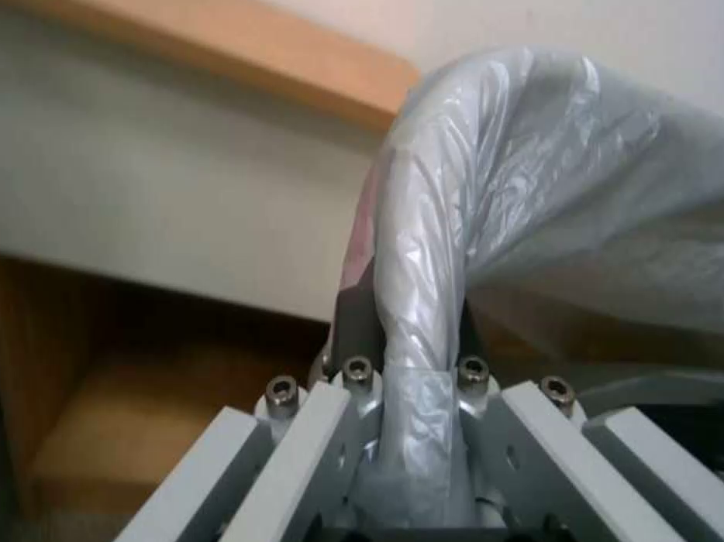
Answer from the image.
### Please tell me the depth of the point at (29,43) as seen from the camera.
231 millimeters

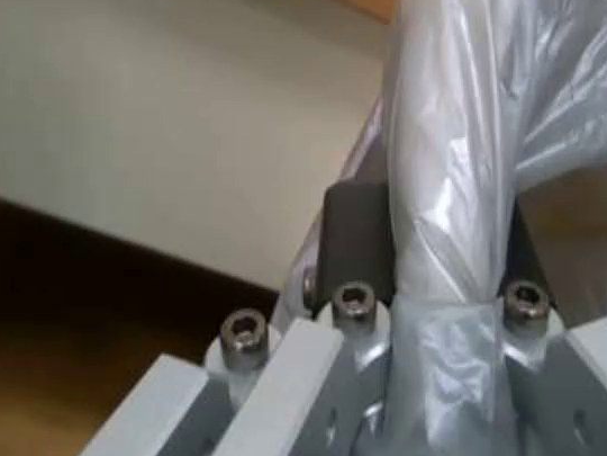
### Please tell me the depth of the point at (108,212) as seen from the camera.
318 millimeters

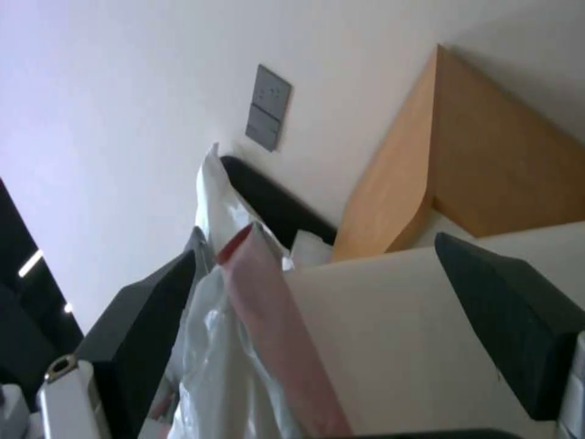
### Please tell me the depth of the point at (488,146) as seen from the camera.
434 millimeters

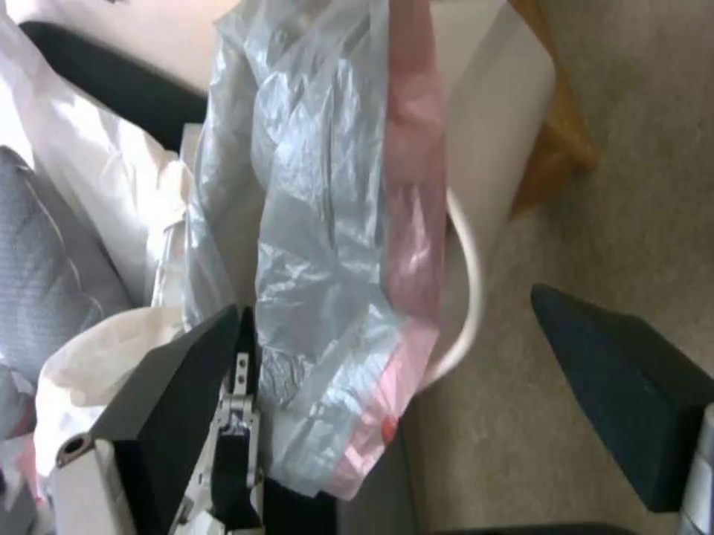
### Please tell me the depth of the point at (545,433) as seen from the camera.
534 millimeters

